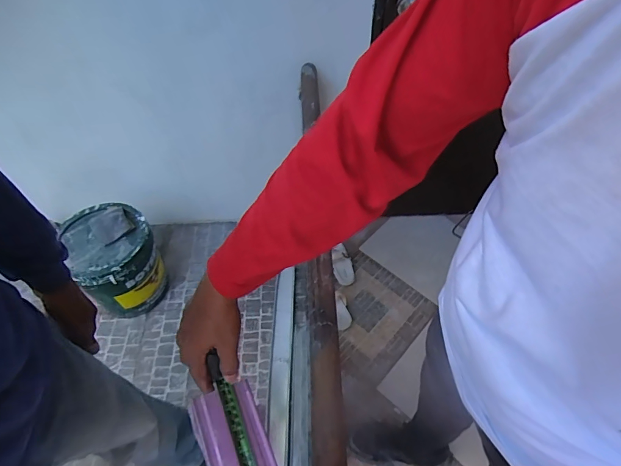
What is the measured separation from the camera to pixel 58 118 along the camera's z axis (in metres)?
1.185

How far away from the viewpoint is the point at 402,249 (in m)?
1.599

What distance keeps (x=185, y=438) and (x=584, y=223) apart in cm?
115.2

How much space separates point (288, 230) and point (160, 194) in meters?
1.421

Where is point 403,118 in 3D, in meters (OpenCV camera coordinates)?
(0.077, -0.095, 0.314)

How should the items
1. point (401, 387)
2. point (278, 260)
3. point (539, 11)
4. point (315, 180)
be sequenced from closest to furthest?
1. point (539, 11)
2. point (315, 180)
3. point (278, 260)
4. point (401, 387)

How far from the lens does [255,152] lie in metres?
1.738

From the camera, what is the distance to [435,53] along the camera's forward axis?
26.8 cm

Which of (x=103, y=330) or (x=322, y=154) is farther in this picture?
(x=103, y=330)

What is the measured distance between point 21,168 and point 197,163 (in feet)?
2.004

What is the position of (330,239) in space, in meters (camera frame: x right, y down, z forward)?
(0.022, 0.007, 0.424)

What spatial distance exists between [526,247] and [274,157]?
5.393ft

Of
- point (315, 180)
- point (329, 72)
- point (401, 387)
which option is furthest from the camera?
point (329, 72)

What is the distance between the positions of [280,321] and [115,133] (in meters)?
0.896

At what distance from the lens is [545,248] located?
238 mm

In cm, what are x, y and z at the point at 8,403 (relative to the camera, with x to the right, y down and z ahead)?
(-29.3, 16.5, 36.9)

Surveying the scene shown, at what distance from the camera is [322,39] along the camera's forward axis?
1343mm

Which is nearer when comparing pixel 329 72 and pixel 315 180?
pixel 315 180

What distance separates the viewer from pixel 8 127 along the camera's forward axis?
1.147 metres

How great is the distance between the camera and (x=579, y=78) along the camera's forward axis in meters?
0.190

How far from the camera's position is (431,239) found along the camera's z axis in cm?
161.8
